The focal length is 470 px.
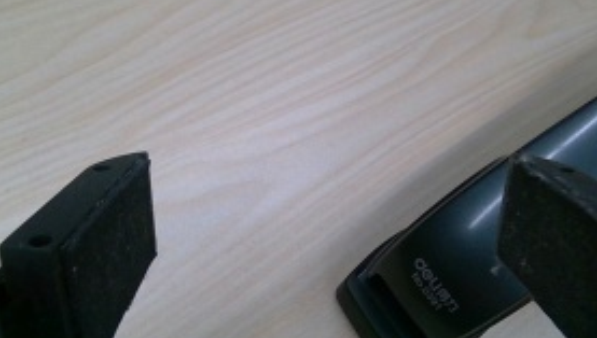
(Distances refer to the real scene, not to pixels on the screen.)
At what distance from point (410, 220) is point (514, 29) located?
16.4 cm

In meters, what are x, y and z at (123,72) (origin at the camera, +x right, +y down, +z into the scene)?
(-0.091, -0.051, 0.246)

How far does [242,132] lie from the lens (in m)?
0.24

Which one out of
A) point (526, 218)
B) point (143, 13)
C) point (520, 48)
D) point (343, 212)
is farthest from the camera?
point (520, 48)

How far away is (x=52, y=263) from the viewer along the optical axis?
0.07 m

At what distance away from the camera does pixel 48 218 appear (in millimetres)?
75

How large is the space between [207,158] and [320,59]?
3.56 inches

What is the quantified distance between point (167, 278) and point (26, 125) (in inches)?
4.07

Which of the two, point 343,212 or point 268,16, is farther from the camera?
point 268,16

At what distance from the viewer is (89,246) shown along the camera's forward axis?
7.4 centimetres

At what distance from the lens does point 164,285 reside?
0.636ft

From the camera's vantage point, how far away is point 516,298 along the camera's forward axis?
159 mm

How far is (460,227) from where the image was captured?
6.61 inches

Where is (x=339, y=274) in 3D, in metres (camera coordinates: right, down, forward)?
(0.018, 0.047, 0.207)

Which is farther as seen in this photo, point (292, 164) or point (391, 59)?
point (391, 59)

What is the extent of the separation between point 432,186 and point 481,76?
0.09 m

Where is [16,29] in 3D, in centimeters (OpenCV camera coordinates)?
(-15.1, -7.5, 25.0)

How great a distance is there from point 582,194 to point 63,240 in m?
0.09

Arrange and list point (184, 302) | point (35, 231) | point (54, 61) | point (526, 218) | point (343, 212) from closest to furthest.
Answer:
point (35, 231) < point (526, 218) < point (184, 302) < point (343, 212) < point (54, 61)

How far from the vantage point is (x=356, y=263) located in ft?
0.69

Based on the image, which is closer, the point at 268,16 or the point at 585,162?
the point at 585,162

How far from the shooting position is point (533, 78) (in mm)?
284

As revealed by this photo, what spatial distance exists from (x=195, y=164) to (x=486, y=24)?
0.21 metres
